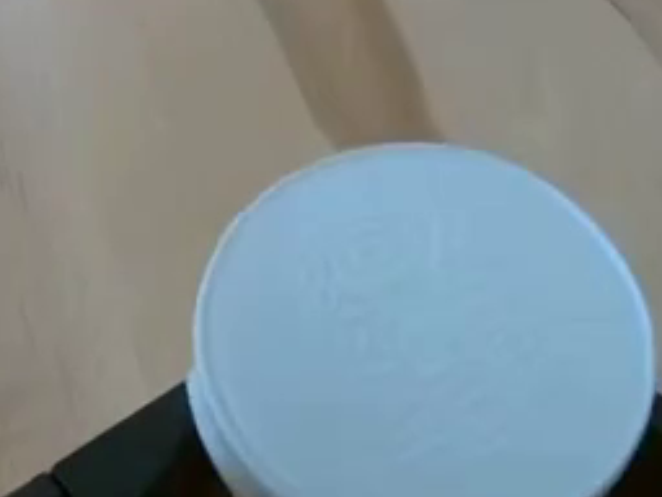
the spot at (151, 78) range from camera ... 8 in
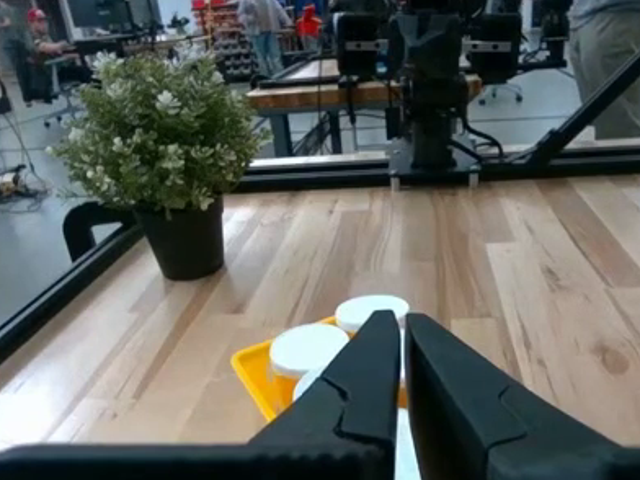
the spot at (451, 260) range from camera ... 20 in
